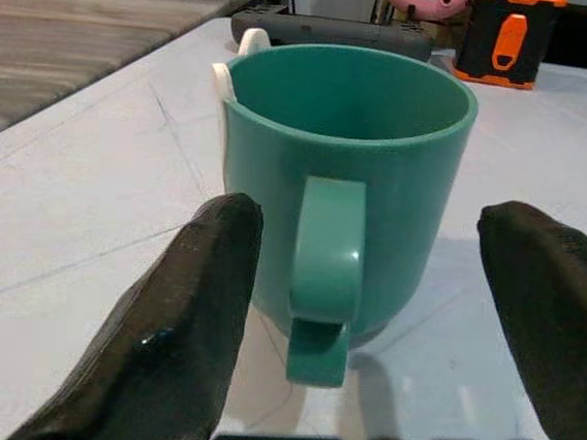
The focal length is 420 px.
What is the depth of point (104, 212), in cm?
20.5
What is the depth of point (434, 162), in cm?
11.4
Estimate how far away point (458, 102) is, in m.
0.14
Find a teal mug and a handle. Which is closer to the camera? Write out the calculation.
Teal mug: pixel (334, 104), depth: about 18.0 cm
Handle: pixel (327, 276), depth: about 8.5 cm
Compare the depths: 8.5 < 18.0
Closer: handle
